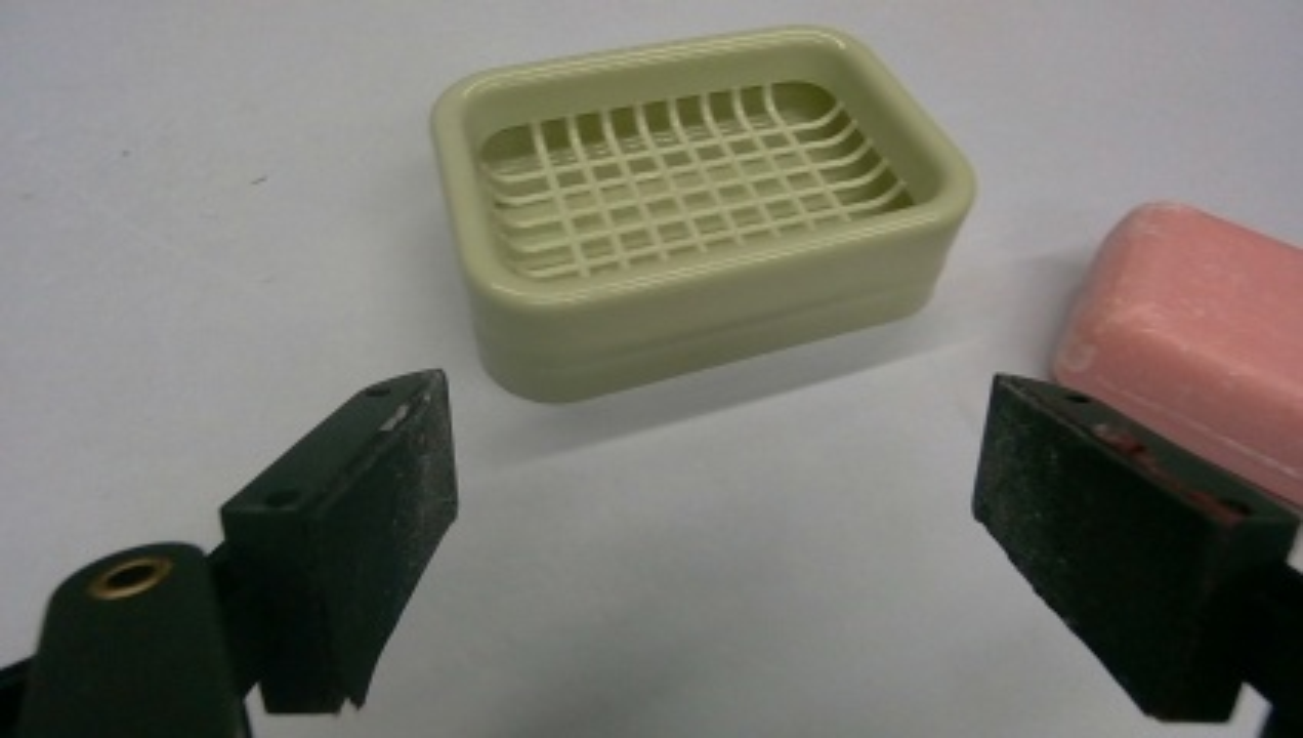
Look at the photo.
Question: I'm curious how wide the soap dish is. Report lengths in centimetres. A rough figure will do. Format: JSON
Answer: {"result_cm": 12}

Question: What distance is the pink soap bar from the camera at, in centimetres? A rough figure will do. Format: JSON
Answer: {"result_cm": 14}

